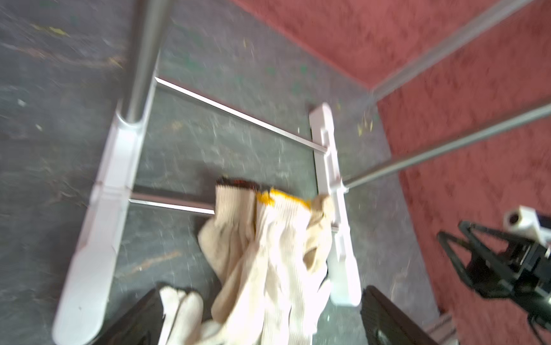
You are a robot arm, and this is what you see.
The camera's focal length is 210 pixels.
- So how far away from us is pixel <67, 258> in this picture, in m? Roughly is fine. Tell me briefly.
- It's about 0.20 meters away.
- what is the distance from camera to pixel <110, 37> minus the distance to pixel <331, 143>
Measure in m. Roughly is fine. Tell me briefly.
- Looks like -0.19 meters.
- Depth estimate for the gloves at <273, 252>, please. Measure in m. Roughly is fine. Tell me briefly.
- It's about 0.29 meters away.
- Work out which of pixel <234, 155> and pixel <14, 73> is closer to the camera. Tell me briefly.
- Should be pixel <14, 73>.
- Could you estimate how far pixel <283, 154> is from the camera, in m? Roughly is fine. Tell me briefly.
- I'd estimate 0.43 meters.
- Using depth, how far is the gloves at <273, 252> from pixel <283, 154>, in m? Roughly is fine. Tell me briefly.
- Roughly 0.20 meters in a straight line.
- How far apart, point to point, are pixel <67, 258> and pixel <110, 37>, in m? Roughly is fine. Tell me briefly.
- 0.27 meters or so.
